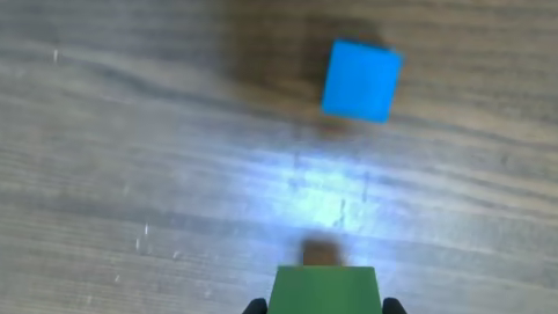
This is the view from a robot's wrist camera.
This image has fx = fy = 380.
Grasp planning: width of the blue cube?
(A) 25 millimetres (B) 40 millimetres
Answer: A
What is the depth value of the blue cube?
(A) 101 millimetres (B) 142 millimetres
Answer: B
